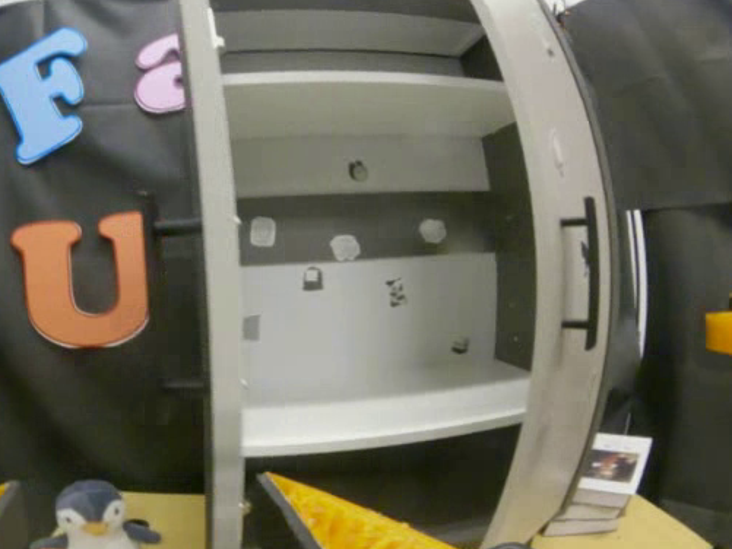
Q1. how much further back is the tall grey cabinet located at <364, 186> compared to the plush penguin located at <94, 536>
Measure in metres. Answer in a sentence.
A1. Relative to the camera, the tall grey cabinet located at <364, 186> is deeper than the plush penguin located at <94, 536> by 0.249 m.

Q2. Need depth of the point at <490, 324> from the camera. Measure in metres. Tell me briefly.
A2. The depth at the point at <490, 324> is 0.839 m.

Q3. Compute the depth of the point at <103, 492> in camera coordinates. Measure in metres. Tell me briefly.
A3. The depth at the point at <103, 492> is 0.521 m.

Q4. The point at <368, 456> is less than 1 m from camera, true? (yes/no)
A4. yes

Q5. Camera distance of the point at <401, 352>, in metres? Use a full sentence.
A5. The camera's distance to the point at <401, 352> comes out to 0.788 m.

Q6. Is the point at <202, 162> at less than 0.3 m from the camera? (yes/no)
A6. yes

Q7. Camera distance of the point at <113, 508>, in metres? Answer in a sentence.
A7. Along the camera's viewing axis, the point at <113, 508> is 0.520 m out.

